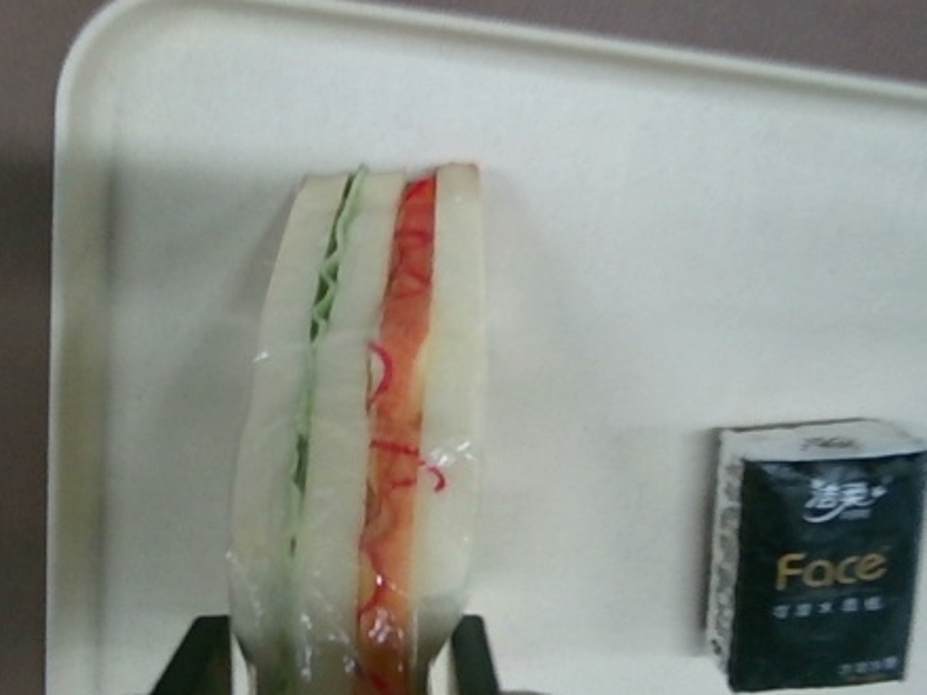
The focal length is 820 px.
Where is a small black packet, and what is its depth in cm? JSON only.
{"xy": [818, 554], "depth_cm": 22.8}
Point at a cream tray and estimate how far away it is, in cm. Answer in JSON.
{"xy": [612, 194], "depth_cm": 22.4}
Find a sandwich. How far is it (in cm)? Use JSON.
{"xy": [367, 447], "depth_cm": 14.4}
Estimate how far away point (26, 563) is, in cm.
23.5
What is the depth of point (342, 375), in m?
0.151
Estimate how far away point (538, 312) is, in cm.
22.9
